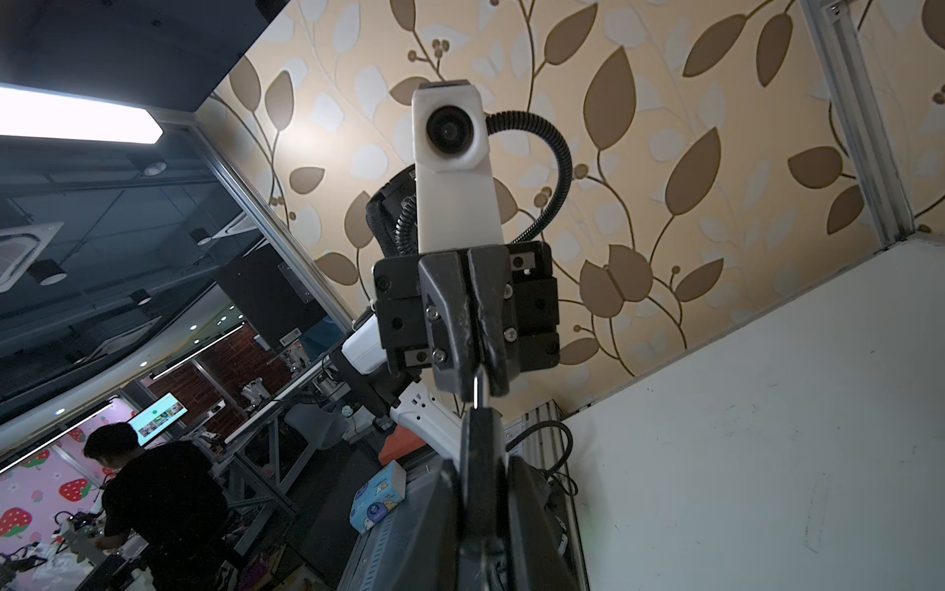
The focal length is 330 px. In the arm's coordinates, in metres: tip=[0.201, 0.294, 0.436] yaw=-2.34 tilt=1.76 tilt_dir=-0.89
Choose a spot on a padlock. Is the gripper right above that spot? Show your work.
Padlock: at (478, 461)
Going straight down, the gripper lands at: (480, 476)
Error right in the picture ≈ 0.006 m
Error up in the picture ≈ -0.008 m, after correcting for the viewing angle (in raw pixels, the point is above the landing spot)
Picture right, in the arm's axes = (cos(yaw), sin(yaw)) = (cos(-2.34), sin(-2.34)) = (-0.696, -0.718)
Picture up, in the arm's axes = (-sin(yaw), cos(yaw)) = (0.718, -0.696)
Move = error right × picture right + error up × picture up = 0.006 × (-0.696, -0.718) + (-0.008) × (0.718, -0.696) = (-0.010, 0.001) m
Target = tip + move = (0.201, 0.294) + (-0.010, 0.001) = (0.191, 0.295) m
Length of the move = √((-0.010)² + 0.001²) = 0.010 m
Lined up (within 0.02 m)? 0.010 < 0.02, so yes
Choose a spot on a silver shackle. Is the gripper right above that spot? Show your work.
Silver shackle: at (478, 382)
Going straight down, the gripper lands at: (480, 476)
Error right in the picture ≈ 0.008 m
Error up in the picture ≈ 0.020 m
Picture right, in the arm's axes = (cos(yaw), sin(yaw)) = (cos(-2.34), sin(-2.34)) = (-0.696, -0.718)
Picture up, in the arm's axes = (-sin(yaw), cos(yaw)) = (0.718, -0.696)
Move = error right × picture right + error up × picture up = 0.008 × (-0.696, -0.718) + 0.020 × (0.718, -0.696) = (0.009, -0.020) m
Target = tip + move = (0.201, 0.294) + (0.009, -0.020) = (0.210, 0.274) m
Length of the move = √(0.009² + (-0.020)²) = 0.022 m
Lined up (within 0.02 m)? 0.022 ≥ 0.02, so no
